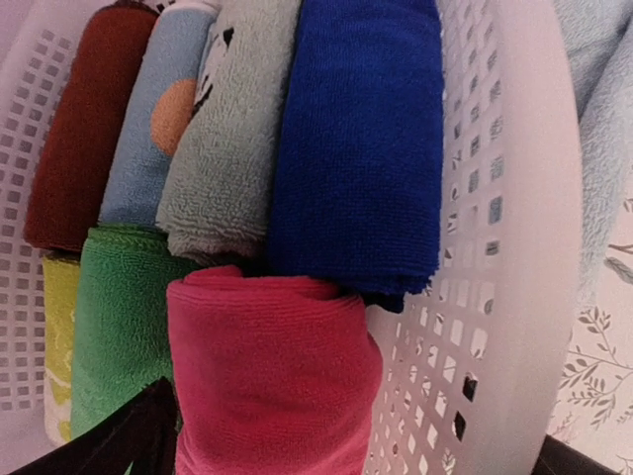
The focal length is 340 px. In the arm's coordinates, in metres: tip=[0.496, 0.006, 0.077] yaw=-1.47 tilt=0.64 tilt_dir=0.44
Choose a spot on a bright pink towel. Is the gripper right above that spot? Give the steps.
Bright pink towel: pixel (267, 381)
Spot straight below the gripper: (314, 403)
Error right in the image ≈ -0.013 m
Error up in the image ≈ 0.008 m
Image right, in the arm's axes = (cos(yaw), sin(yaw)) = (cos(-1.47), sin(-1.47)) = (0.101, -0.995)
Image up, in the arm's axes = (-sin(yaw), cos(yaw)) = (0.995, 0.101)
Move = error right × image right + error up × image up = -0.013 × (0.101, -0.995) + 0.008 × (0.995, 0.101) = (0.007, 0.014) m
New position = tip + move = (0.496, 0.006) + (0.007, 0.014) = (0.503, 0.020) m
Length of the move = √(0.007² + 0.014²) = 0.016 m
Lined up (within 0.02 m)? 0.016 < 0.02, so yes
